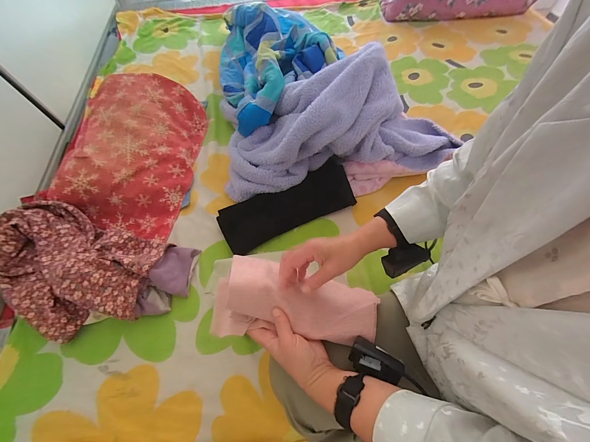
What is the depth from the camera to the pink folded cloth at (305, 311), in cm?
41.9
